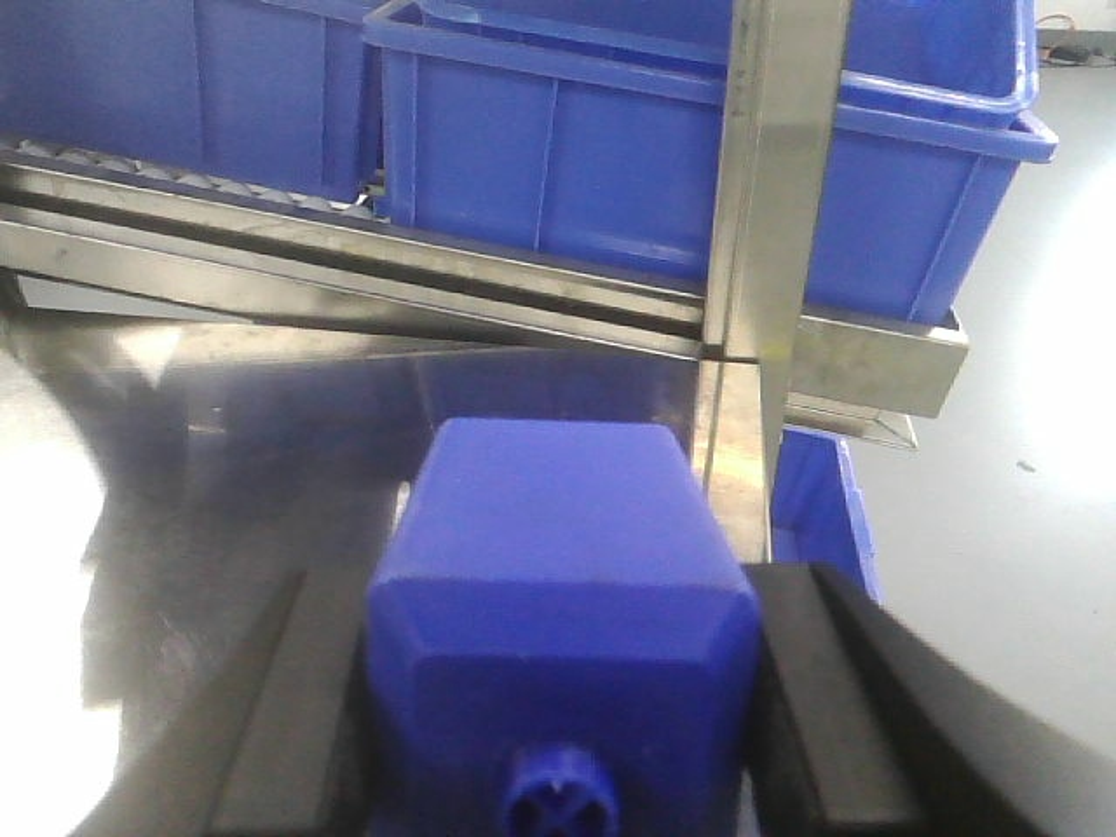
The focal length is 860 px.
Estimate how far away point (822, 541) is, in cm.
114.1
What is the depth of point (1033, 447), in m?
1.684
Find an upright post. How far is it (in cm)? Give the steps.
Location: (768, 210)
Edge pixels: (709, 269), (806, 281)
Apparent size = sqrt((806 - 709)**2 + (281 - 269)**2) = 98 px
Real size ~ 6.5 cm
Depth = focal length * real size / apparent size = 860 * 6.5 / 98 = 57.0 cm
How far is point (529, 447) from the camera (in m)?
0.134
